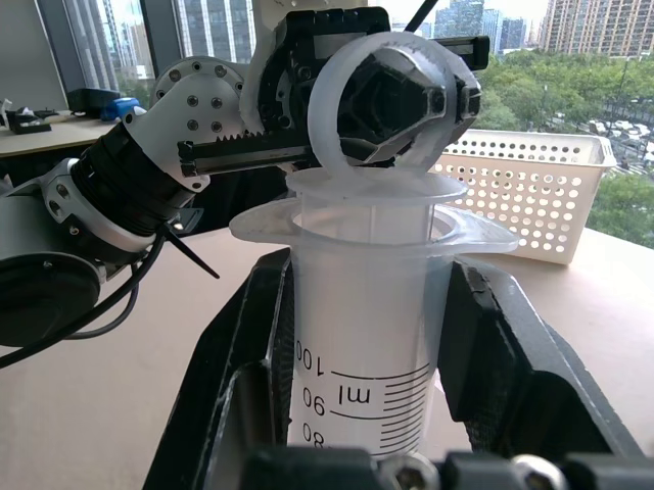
Prompt: is the graduated barrel located at (361, 337) further away than 2 in from cam
Answer in JSON.
Response: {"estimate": true}

Prompt: How far is the spot at (319, 83) from me, looking through this camera (inches)? Answer in JSON.
Response: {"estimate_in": 3.4}

Prompt: Are the camera and the spot at (561, 266) separated by more than 10 in? Answer in JSON.
Response: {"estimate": true}

Prompt: Check: the spot at (314, 261) nearer than 2 in to camera? Answer in JSON.
Response: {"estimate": false}

